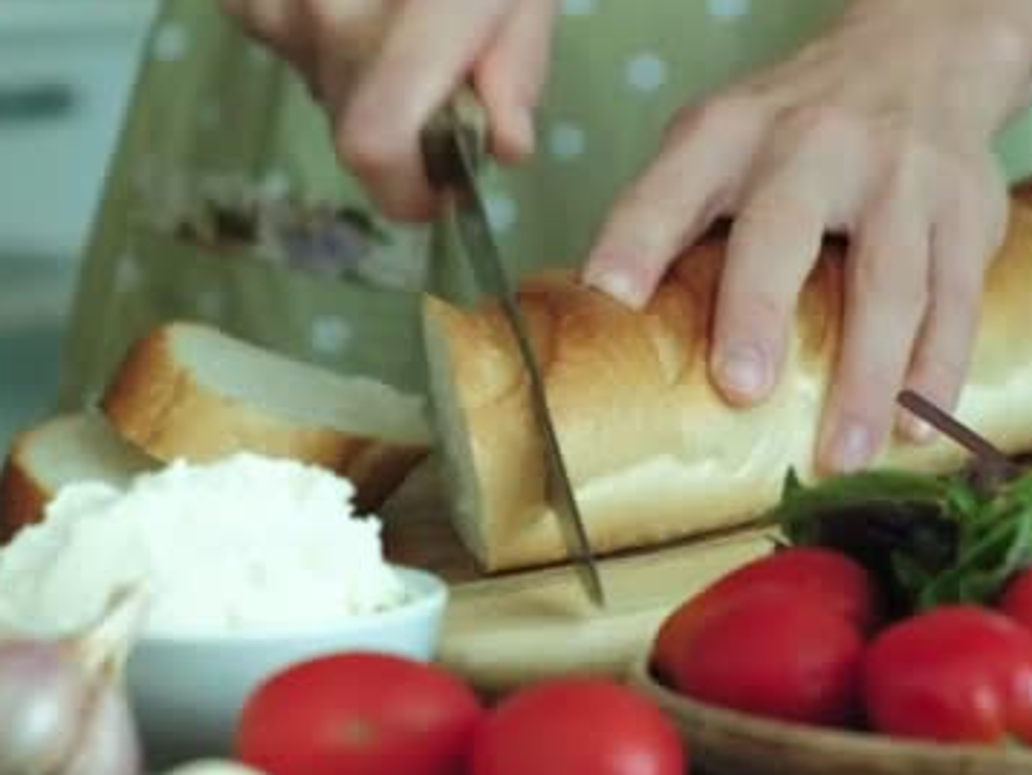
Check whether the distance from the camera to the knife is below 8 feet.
Yes.
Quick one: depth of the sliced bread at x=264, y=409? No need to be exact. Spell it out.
Five feet.
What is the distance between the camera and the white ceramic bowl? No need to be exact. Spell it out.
Four feet.
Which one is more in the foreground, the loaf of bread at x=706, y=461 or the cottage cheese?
The cottage cheese.
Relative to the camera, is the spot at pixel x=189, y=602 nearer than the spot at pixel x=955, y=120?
Yes.
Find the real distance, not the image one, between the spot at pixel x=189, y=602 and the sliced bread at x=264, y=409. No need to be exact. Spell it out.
One foot.
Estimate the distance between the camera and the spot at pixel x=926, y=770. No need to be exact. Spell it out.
Four feet.
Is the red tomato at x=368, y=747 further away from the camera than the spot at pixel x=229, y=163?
No.
